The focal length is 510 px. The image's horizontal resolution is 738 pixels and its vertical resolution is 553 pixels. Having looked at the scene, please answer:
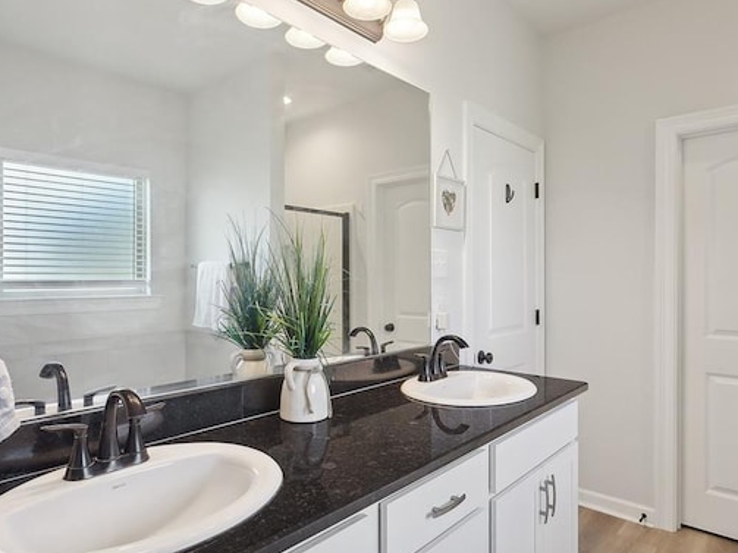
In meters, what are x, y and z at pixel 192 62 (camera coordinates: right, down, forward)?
(-0.46, -0.56, 1.33)

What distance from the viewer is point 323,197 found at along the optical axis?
1689mm

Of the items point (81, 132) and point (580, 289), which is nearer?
point (81, 132)

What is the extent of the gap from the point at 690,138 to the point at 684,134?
51 mm

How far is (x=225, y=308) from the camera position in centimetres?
137

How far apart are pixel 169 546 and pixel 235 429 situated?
588mm

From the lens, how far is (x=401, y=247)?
2.00 meters

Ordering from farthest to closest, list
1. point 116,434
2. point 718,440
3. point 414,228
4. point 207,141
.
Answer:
point 718,440 → point 414,228 → point 207,141 → point 116,434

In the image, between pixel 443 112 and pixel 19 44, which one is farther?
pixel 443 112

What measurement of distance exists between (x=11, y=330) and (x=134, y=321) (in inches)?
9.8

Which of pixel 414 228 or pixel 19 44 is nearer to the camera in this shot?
pixel 19 44

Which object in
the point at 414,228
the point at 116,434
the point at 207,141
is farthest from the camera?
the point at 414,228

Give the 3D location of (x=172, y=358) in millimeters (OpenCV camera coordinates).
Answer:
(-489, 205, 1253)

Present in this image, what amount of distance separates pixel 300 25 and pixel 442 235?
0.98 metres

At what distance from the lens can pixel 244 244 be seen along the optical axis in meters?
1.42

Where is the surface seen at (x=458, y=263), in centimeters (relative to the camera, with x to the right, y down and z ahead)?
(40, -6, 225)

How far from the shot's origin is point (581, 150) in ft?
9.17

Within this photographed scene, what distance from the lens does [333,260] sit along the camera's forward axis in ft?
5.62

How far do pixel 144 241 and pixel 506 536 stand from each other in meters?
1.23

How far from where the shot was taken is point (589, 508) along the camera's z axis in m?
2.72

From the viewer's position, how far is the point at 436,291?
211 centimetres

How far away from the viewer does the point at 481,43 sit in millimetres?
2435

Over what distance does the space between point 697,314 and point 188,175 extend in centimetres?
241
